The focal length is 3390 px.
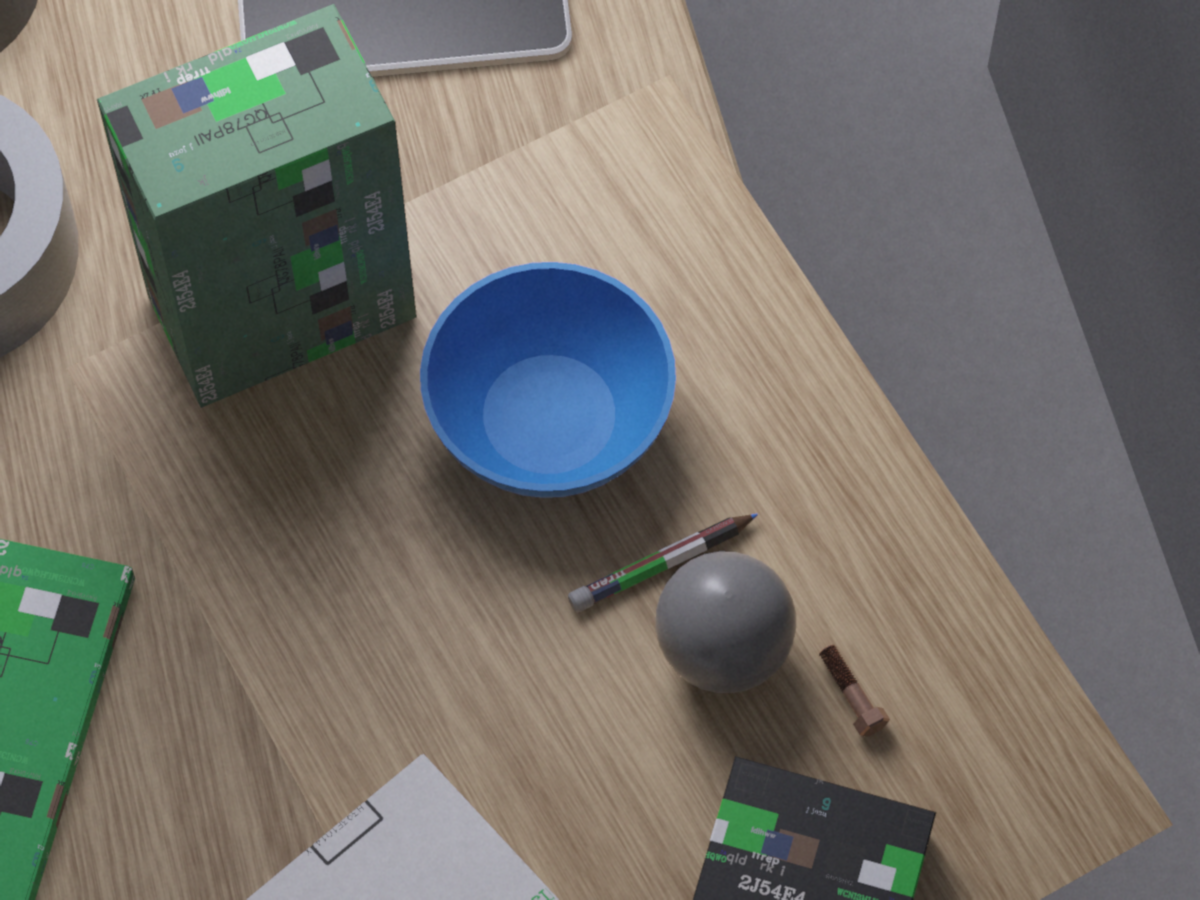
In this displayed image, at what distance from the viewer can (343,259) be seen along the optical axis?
4.520ft

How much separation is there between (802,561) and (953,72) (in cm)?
109.6

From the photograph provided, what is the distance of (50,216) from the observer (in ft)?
4.652

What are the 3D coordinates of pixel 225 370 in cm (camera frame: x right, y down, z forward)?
(-15.6, -3.3, 141.3)

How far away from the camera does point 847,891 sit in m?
1.312

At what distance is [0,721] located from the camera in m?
1.359

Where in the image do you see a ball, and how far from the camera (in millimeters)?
(725,622), 1331 millimeters

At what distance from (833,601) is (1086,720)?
11.4 centimetres

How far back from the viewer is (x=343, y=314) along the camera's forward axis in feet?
4.652

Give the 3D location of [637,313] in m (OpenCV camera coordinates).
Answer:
(0.016, -0.057, 1.411)

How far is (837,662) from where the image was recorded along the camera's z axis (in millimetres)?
1372

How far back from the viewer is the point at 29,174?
4.681 ft

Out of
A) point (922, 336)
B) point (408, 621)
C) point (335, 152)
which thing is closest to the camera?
point (335, 152)

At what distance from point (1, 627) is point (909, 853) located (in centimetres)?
37.8

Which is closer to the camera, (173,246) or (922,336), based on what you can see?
(173,246)

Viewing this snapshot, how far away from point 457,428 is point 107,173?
8.08 inches

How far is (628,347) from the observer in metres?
1.424

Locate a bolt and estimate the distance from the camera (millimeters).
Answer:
[854, 694], 1366 millimeters
